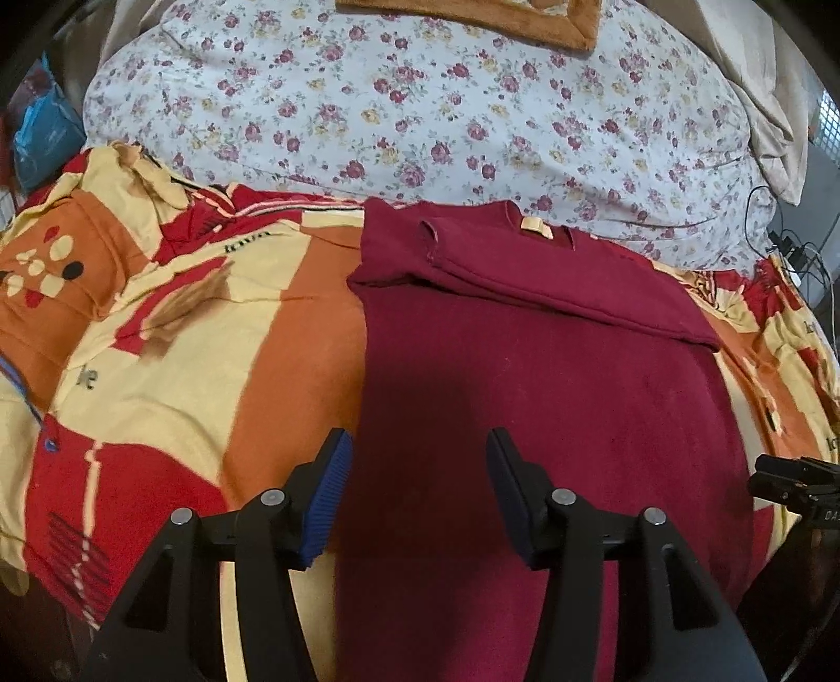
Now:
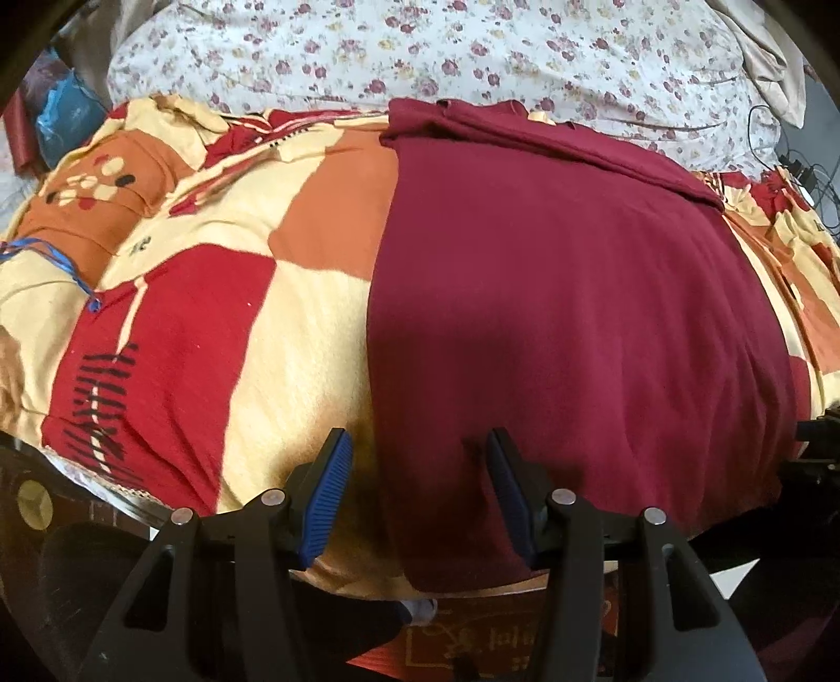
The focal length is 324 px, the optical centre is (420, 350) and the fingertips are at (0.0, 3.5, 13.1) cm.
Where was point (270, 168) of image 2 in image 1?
[217, 314]
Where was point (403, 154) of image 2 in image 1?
[374, 312]
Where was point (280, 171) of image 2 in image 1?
[228, 327]
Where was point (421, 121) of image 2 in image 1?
[399, 267]
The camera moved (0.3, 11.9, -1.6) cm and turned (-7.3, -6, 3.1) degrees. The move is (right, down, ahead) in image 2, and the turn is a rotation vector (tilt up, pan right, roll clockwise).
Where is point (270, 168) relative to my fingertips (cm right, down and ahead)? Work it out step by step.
In image 1: (217, 314)
Lens distortion: too large to triangulate
Depth by eye ≈ 23.4 cm
Right of the camera ≈ -13.5 cm
Down from the camera ≈ -16.5 cm
Offset = (right, down, depth) − fingertips = (-13.5, -16.5, 23.4) − (0.0, 3.5, 13.1) = (-13.5, -20.0, 10.3) cm
Would the fingertips close on that exact spot? no
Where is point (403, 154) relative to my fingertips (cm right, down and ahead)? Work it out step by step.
In image 1: (374, 312)
Lens distortion: too large to triangulate
Depth by eye ≈ 22.8 cm
Right of the camera ≈ -1.3 cm
Down from the camera ≈ -16.0 cm
Offset = (right, down, depth) − fingertips = (-1.3, -16.0, 22.8) − (0.0, 3.5, 13.1) = (-1.3, -19.5, 9.7) cm
Would the fingertips close on that exact spot? no
